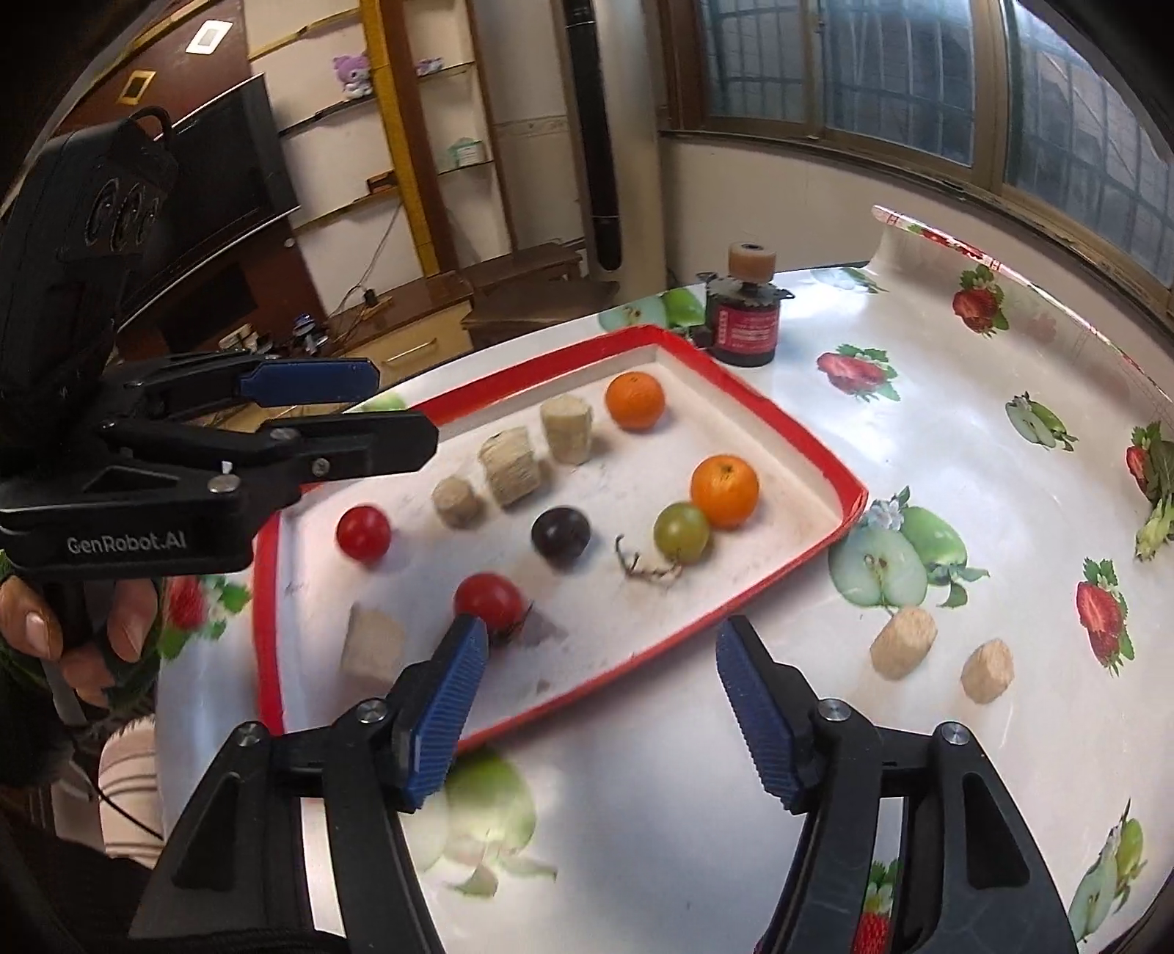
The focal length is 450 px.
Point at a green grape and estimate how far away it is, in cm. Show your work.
Location: (681, 529)
Endpoints: (661, 511), (702, 557)
Apparent size = √((702 − 661)² + (557 − 511)²) = 62 px
Real size ≈ 2.8 cm
Distance = focal length × real size ÷ apparent size = 450 × 2.8 ÷ 62 = 20.3 cm
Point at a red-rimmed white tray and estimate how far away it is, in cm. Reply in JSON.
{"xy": [793, 441], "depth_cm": 23.1}
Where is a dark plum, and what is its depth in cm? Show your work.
Location: (560, 533)
Endpoints: (541, 556), (582, 512)
Apparent size = √((582 − 541)² + (556 − 512)²) = 60 px
Real size ≈ 2.8 cm
Distance = focal length × real size ÷ apparent size = 450 × 2.8 ÷ 60 = 21.0 cm
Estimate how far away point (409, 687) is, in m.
0.083
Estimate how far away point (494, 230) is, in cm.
177.1
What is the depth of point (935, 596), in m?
0.180
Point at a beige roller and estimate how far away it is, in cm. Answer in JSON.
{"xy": [752, 263], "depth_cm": 26.1}
